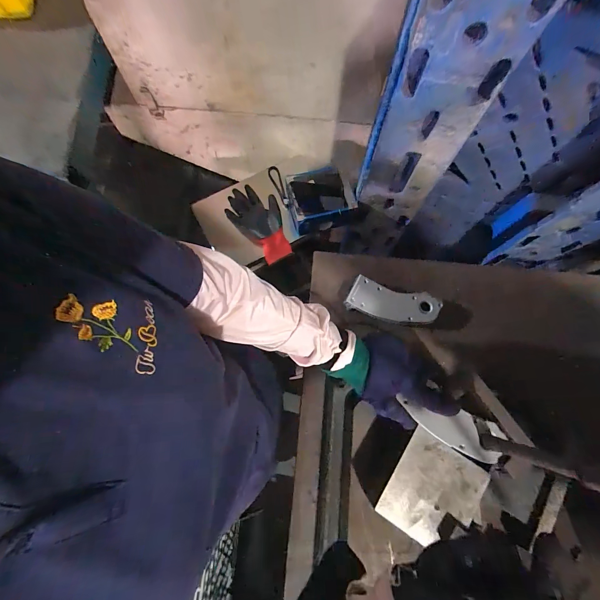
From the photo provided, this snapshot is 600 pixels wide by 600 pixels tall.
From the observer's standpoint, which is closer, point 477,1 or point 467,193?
point 477,1

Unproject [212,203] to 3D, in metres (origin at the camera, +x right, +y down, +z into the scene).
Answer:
(-0.228, -0.252, 0.802)

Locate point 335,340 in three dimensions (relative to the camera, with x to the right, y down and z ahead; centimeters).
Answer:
(4.9, 5.5, 41.9)

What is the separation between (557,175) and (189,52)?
33.47 inches

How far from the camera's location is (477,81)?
0.430m

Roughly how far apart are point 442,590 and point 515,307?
582mm

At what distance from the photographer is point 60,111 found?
62.9 centimetres

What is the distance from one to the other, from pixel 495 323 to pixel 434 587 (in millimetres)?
548

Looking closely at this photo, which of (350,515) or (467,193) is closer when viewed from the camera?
(350,515)

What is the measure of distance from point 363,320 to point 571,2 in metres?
0.560

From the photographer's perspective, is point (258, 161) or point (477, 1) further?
point (258, 161)

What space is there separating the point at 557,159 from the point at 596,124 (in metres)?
0.091

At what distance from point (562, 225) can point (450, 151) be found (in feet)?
1.217

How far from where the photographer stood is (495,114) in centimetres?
59.2

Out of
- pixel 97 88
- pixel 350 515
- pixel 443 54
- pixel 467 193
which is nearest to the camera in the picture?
pixel 443 54

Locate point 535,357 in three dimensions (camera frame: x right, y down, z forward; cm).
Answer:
(46.1, 11.3, 60.3)

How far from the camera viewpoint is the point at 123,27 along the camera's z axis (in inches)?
22.74

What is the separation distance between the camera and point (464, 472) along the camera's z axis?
0.429 metres

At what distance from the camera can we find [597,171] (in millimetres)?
671

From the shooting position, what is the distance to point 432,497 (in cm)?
42.1

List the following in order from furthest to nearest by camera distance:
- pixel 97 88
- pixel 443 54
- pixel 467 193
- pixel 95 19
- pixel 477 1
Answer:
pixel 467 193 > pixel 97 88 > pixel 95 19 > pixel 443 54 > pixel 477 1

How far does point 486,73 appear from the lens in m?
0.417

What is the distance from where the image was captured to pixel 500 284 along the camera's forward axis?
0.643 meters
